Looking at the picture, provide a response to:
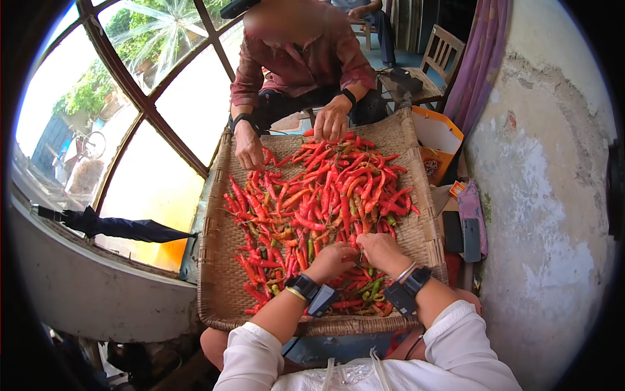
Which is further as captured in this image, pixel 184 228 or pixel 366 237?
pixel 184 228

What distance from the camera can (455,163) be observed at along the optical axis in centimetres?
84.1

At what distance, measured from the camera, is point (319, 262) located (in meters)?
0.412

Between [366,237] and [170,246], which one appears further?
[170,246]

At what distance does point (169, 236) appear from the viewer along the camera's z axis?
73.7 centimetres

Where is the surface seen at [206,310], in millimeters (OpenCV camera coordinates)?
(-259, 281, 352)

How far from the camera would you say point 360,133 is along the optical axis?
618 mm

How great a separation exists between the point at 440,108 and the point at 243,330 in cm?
113.0

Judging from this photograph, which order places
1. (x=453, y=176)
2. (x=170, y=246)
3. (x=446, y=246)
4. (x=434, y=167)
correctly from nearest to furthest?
1. (x=446, y=246)
2. (x=434, y=167)
3. (x=170, y=246)
4. (x=453, y=176)

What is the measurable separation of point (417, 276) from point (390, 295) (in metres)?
0.064

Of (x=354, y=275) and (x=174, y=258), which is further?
(x=174, y=258)

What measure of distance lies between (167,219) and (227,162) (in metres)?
0.560

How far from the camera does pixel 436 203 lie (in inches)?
26.09

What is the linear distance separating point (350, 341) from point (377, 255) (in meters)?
0.519

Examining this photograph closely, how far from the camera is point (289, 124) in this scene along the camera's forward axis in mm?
1204

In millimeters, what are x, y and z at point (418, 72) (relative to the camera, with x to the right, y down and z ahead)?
(541, -627, 837)

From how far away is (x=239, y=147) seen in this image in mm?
518

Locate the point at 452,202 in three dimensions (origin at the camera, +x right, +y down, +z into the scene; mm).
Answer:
(527, 48, 648)

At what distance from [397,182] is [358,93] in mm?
286

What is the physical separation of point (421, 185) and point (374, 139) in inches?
8.89

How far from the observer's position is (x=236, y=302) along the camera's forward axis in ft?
1.402

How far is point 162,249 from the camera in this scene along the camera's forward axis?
73.5 centimetres

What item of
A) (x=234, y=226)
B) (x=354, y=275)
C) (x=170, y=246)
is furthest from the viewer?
(x=170, y=246)
